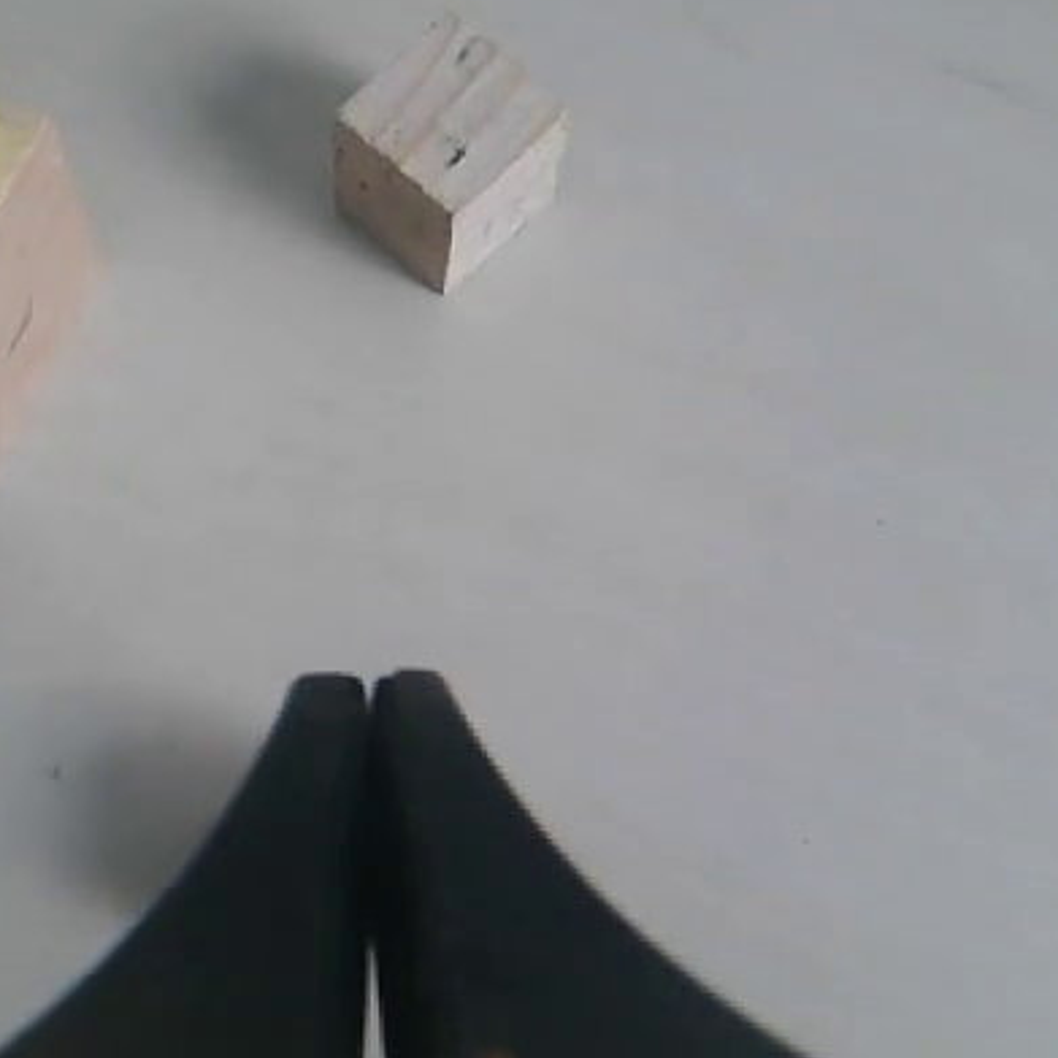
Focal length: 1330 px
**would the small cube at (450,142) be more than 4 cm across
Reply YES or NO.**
YES

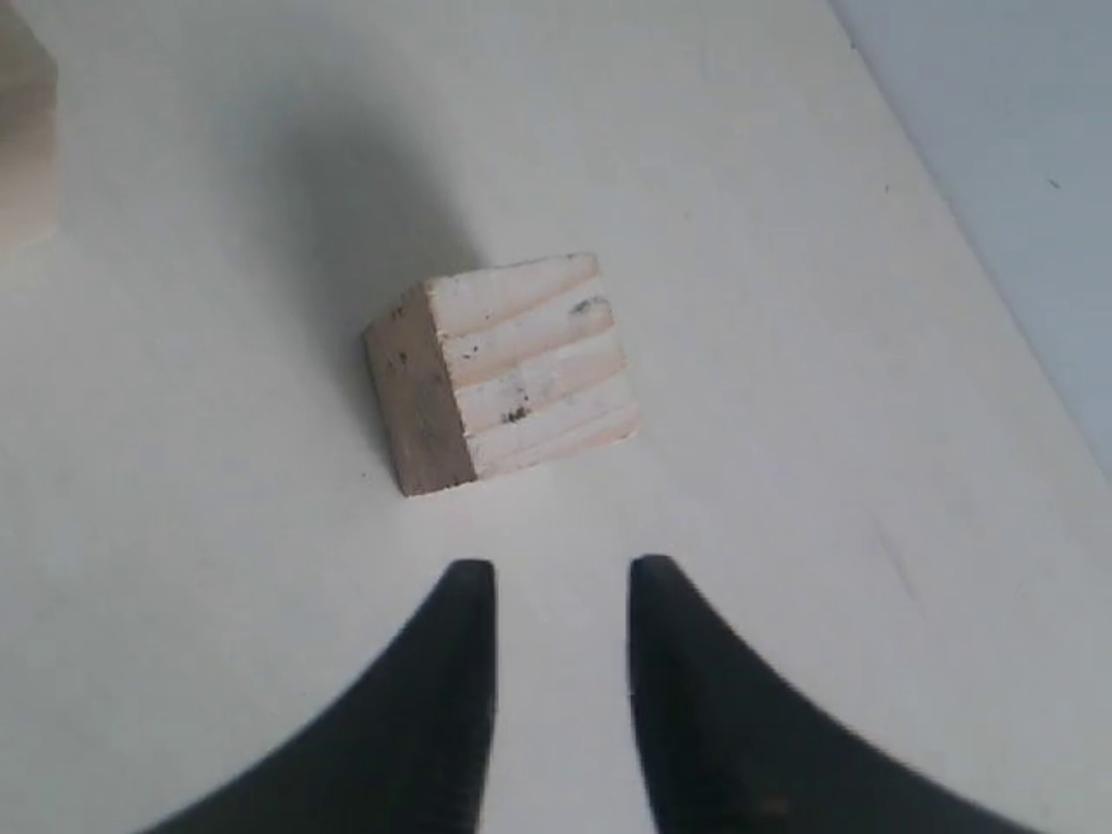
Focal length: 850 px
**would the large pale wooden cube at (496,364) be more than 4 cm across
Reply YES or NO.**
YES

